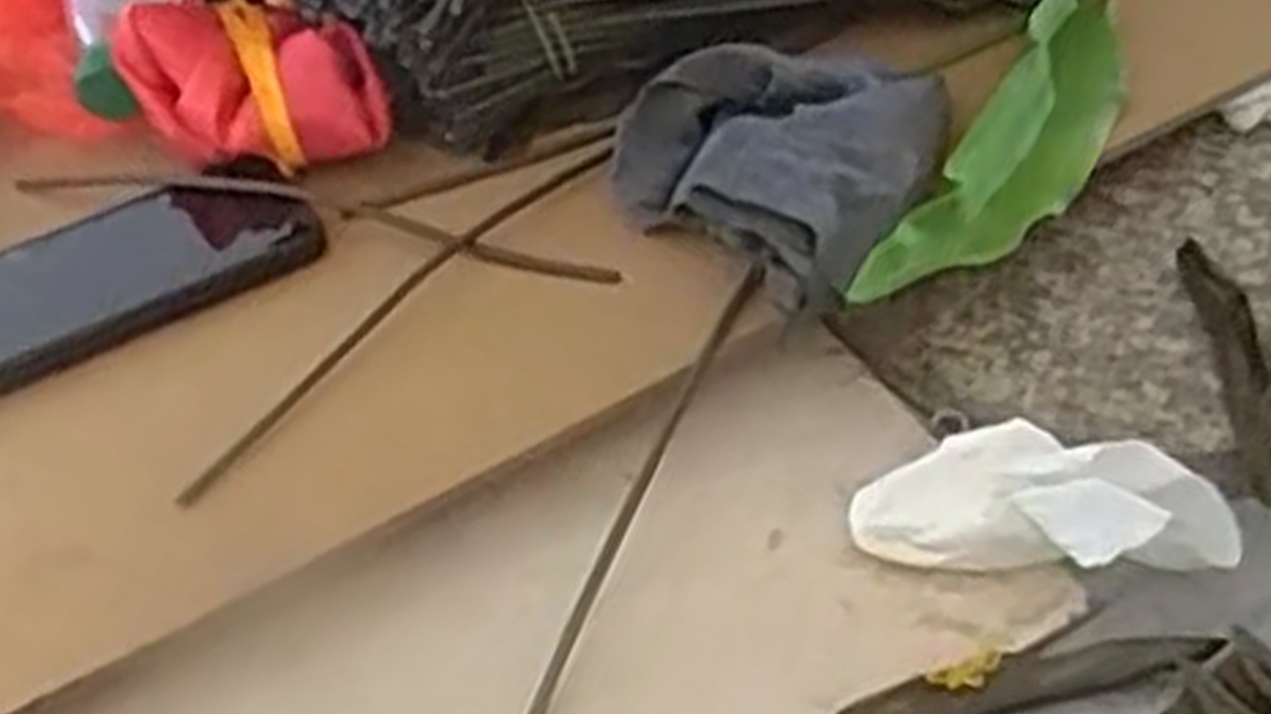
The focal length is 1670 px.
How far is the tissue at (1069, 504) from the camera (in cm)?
51.6
